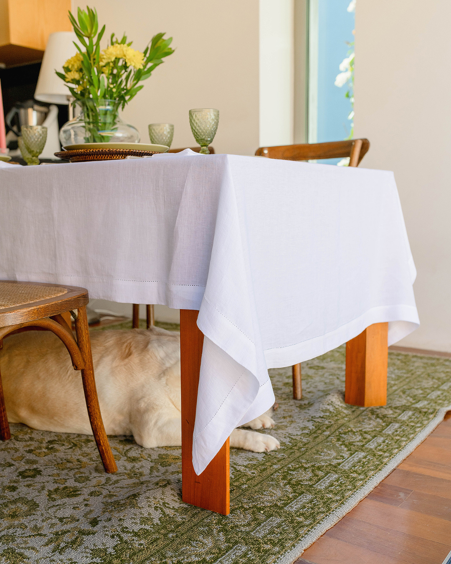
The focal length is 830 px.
[request] How far back from the lens is the flower arrangement? A rough figure will do.
[reply] around 8ft
[request] Which of the two, the spot at (429, 315) or the rattan charger, is further from the camera?
[reply] the spot at (429, 315)
[request] Along the viewing direction, how far away is the glass vase? A rough figure will do.
[reply] around 8ft
[request] Can you tell me which is farther away, the spot at (231, 166) or the white plate seen at (119, 146)?
[reply] the white plate seen at (119, 146)
[request] From where this photo was taken, how far away is the spot at (223, 276)? A rough figure will do.
[reply] around 6ft
[request] Find the depth of the spot at (143, 278). A rough figure will do.
[reply] around 6ft
